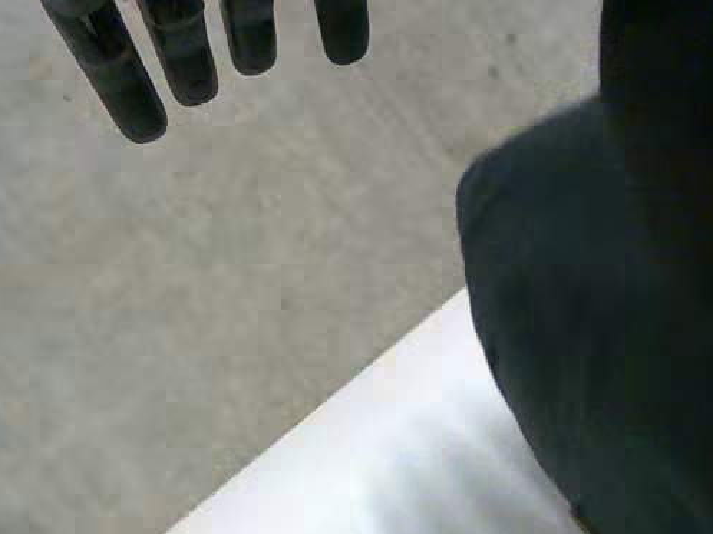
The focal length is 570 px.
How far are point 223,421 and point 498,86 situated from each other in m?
0.43

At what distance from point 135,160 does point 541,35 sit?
0.42 m

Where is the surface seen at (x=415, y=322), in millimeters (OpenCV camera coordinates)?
(59, 55, 571)

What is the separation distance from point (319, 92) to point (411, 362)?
0.27m

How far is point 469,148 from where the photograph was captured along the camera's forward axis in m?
0.57

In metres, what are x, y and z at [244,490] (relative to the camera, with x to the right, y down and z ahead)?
(-0.100, 0.199, 0.508)

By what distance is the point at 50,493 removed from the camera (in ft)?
1.74

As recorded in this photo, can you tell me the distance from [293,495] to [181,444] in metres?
0.16

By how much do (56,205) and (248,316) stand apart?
203 millimetres

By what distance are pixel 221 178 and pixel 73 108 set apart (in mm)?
147

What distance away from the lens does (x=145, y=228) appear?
52.4 cm

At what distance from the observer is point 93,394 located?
0.53 metres

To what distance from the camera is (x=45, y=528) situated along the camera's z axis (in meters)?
0.53

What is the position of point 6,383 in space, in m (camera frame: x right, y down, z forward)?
(-0.323, 0.108, 0.517)

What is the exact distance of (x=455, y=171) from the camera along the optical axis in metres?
0.56

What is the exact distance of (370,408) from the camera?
0.48m

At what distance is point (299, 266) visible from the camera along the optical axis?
1.803ft

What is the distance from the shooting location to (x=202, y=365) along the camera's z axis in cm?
54.3
